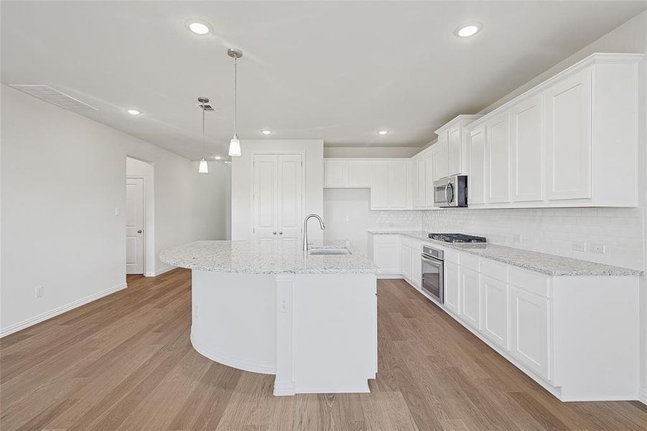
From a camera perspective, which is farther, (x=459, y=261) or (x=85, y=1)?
(x=459, y=261)

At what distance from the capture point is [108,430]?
191 cm

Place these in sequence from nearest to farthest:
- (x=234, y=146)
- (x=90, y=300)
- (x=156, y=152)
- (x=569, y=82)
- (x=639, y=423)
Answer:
(x=639, y=423), (x=569, y=82), (x=234, y=146), (x=90, y=300), (x=156, y=152)

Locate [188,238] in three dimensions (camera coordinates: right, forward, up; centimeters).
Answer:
(-318, 775, -53)

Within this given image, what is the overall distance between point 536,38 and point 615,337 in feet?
7.09

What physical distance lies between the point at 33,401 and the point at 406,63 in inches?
148

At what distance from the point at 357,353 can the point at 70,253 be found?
3.95 m

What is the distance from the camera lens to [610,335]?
7.13 ft

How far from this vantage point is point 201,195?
850 centimetres

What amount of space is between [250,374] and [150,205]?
4.74 metres

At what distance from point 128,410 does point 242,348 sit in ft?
2.70

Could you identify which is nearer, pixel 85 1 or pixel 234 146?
pixel 85 1

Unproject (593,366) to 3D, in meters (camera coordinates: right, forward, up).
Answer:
(1.79, 2.18, -1.00)

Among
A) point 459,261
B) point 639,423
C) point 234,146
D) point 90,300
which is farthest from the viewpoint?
point 90,300

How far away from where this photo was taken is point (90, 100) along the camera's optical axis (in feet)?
12.3

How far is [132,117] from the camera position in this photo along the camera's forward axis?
443 cm

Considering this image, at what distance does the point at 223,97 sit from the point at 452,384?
3516 mm

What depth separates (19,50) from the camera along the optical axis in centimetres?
262

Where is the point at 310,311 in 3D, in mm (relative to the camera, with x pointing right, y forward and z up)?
(-91, 2322, -676)

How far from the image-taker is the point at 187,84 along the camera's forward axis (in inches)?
130

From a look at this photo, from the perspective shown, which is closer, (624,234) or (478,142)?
(624,234)

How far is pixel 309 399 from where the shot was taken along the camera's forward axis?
2.24 meters

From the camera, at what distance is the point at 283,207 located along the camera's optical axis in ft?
18.8
